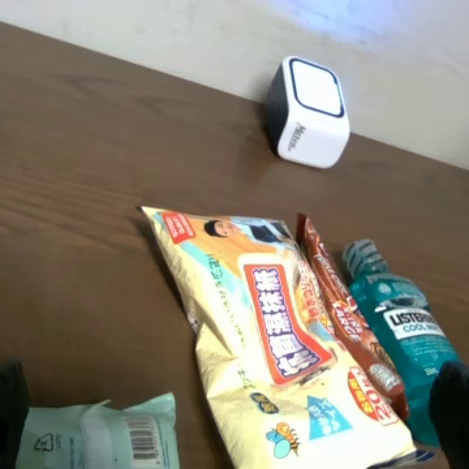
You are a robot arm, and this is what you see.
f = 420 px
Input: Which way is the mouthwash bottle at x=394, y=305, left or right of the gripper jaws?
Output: To reach the mouthwash bottle at x=394, y=305, the hand has to go right.
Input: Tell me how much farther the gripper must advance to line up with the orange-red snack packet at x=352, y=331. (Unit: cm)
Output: Moving straight along its axis, the tool tip reaches the level of the orange-red snack packet at x=352, y=331 after 17.6 centimeters.
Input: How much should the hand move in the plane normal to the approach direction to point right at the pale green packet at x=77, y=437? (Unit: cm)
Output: Aligning the claw with the pale green packet at x=77, y=437 in the end effector's frame takes 6.7 centimeters to the left and 9.4 centimeters down.
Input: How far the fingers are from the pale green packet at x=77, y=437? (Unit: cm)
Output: Distance from the claw tips to the pale green packet at x=77, y=437 is estimated at 13.1 centimeters.
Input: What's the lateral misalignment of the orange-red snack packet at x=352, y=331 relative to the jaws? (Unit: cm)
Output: Measured sideways from the fingers, the position of the orange-red snack packet at x=352, y=331 is 9.2 centimeters to the right.
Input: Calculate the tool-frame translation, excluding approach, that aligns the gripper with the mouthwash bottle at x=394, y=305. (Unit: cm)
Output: In the end effector's frame, pointing the fingers straight at the mouthwash bottle at x=394, y=305 calls for a shift of 13.2 centimeters to the right and 12.5 centimeters down.
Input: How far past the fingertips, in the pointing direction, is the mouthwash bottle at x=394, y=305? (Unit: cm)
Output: Depth-wise, along the approach, the mouthwash bottle at x=394, y=305 lies in front of the fingers by 20.5 centimeters.
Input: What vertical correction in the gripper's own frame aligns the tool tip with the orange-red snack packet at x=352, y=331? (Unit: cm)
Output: In the gripper's own frame, the vertical correction needed to align with the orange-red snack packet at x=352, y=331 is 12.7 centimeters down.
